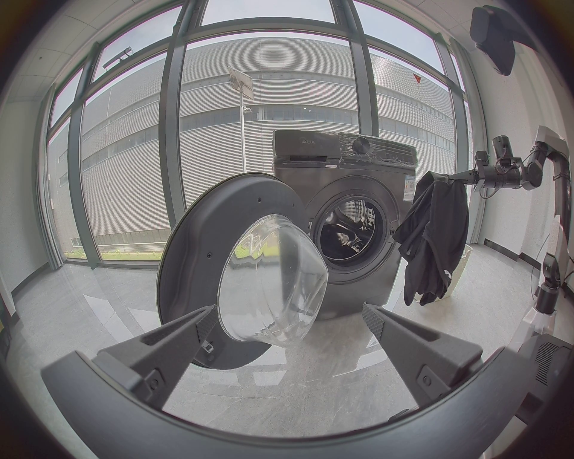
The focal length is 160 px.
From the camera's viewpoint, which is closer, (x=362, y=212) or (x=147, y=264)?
(x=362, y=212)

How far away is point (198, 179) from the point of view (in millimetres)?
1046

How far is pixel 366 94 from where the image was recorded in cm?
83.5

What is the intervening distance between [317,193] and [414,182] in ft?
1.428

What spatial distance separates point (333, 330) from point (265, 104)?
4.761 ft

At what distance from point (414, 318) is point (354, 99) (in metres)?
1.550

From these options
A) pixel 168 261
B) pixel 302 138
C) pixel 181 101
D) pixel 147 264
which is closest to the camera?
pixel 168 261

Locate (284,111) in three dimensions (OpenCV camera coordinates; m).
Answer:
(-0.008, -0.842, 0.946)

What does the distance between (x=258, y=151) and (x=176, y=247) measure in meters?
1.028

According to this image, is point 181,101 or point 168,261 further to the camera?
point 181,101

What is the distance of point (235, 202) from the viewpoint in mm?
226

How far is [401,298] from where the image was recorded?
2.551ft

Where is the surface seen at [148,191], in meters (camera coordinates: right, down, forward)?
(-1.123, -0.309, 1.003)

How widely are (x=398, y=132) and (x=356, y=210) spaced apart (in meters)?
1.054

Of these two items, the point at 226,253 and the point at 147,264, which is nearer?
the point at 226,253

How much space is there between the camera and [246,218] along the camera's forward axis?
25.2cm

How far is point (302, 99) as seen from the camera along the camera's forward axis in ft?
3.036

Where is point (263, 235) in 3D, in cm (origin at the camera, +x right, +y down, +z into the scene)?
(-4.1, 1.1, 28.6)

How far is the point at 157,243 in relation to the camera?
3.870 feet

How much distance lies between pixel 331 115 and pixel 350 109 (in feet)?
0.575

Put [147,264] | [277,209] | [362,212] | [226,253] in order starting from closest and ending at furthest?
[226,253], [277,209], [362,212], [147,264]

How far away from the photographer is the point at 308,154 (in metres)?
0.452

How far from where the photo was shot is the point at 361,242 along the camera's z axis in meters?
0.646
